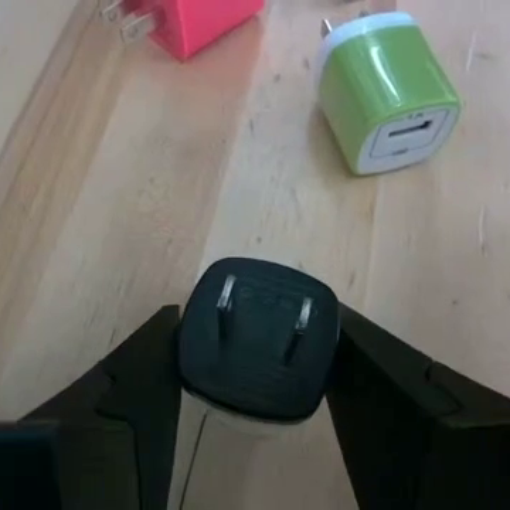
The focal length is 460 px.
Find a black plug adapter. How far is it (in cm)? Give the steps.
Location: (257, 337)
Edges: (185, 314), (332, 363)
Size in pixels = √((332 - 185)² + (363 - 314)²) = 155 px
True size ≈ 2.9 cm
Distance = focal length × true size / size in pixels = 460 × 2.9 / 155 = 8.6 cm
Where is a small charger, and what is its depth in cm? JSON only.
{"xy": [184, 23], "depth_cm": 15.2}
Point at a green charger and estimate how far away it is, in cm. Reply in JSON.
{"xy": [390, 104], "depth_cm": 12.0}
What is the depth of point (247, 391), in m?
0.084
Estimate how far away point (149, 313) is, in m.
0.128
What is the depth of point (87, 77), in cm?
16.8
